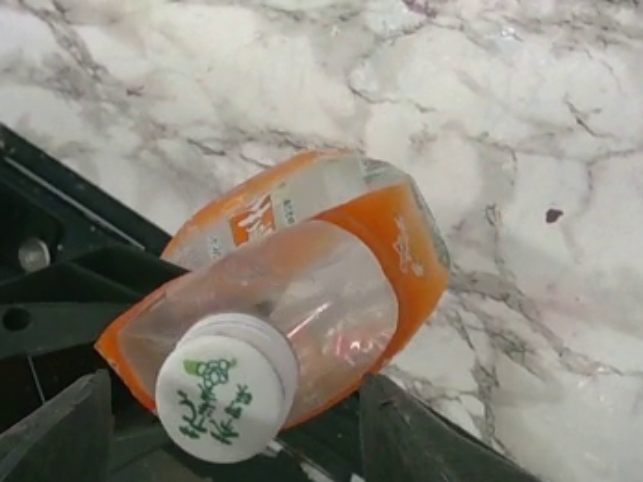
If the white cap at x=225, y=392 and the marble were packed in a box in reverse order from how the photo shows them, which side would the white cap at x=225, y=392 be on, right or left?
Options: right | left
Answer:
right
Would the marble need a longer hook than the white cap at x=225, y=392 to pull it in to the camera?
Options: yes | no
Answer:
yes
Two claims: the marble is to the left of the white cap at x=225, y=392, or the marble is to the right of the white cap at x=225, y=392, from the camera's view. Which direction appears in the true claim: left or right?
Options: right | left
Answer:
right
